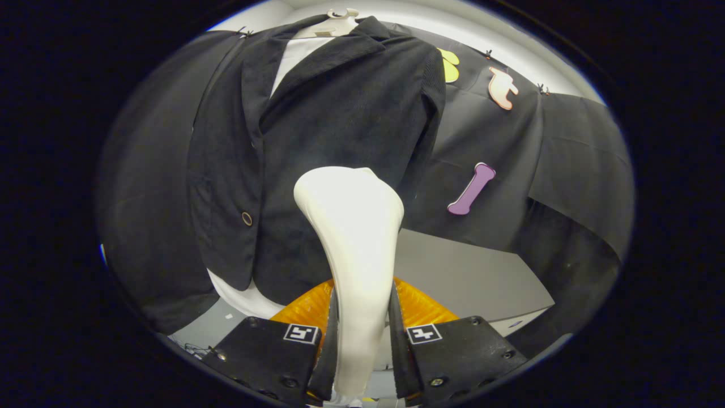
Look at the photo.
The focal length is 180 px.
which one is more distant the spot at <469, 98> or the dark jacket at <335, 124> spot at <469, 98>
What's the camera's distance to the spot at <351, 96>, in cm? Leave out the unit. 17.9
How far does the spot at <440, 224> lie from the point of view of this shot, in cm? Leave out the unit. 79.2
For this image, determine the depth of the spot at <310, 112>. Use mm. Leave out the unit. 181
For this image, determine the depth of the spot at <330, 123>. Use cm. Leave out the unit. 18.8
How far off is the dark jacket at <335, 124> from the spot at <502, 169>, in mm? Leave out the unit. 797
